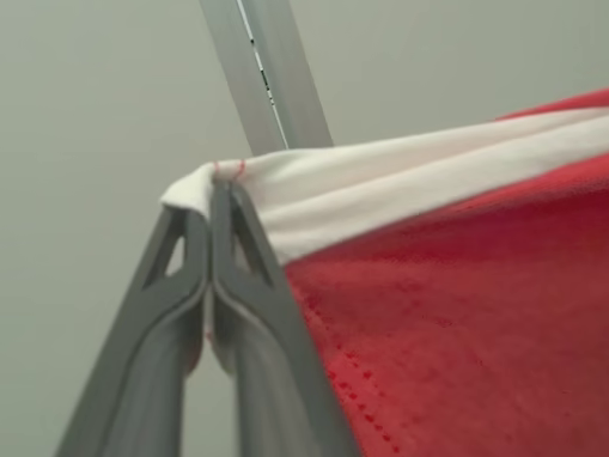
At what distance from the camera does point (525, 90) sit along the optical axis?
536mm

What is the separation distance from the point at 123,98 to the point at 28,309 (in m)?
0.183

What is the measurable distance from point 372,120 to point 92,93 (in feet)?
0.771

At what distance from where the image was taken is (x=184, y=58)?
44.7 centimetres

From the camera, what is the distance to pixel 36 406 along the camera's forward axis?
0.457 metres

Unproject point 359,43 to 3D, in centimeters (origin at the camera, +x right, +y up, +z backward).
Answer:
(4.7, 15.5, -48.9)

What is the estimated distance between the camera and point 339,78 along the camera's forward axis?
49.3cm

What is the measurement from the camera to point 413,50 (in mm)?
502

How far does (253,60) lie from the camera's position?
469 millimetres

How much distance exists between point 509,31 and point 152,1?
11.84 inches

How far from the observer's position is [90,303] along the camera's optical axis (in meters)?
0.456

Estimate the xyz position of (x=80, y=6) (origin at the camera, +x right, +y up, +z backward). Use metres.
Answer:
(-0.166, 0.169, -0.409)

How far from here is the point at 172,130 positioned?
45.4 cm

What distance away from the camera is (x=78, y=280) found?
0.449 metres

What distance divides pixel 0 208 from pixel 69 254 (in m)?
0.064

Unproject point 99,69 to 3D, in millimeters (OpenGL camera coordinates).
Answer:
(-154, 123, -423)
